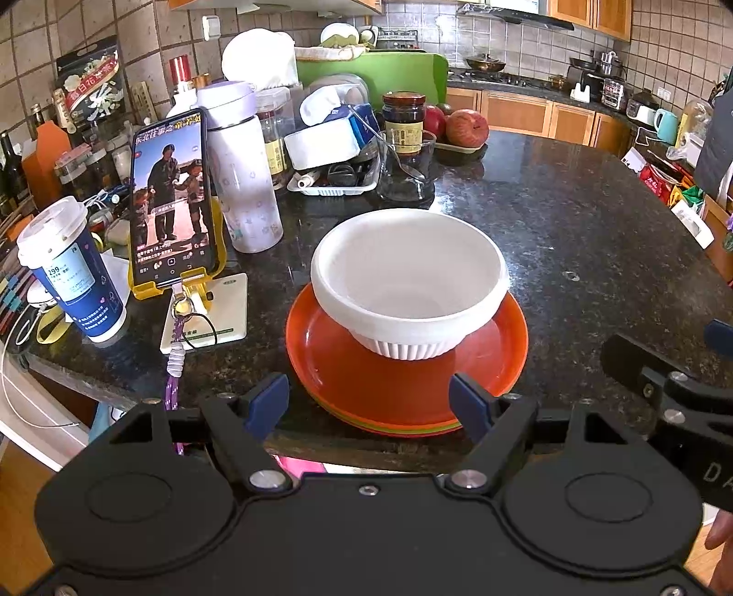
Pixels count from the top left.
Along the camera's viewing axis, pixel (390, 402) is 0.236 m out.
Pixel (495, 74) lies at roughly 2.292 m from the camera.
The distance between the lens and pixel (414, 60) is 0.610 m.
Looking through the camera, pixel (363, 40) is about 1.769 m away.
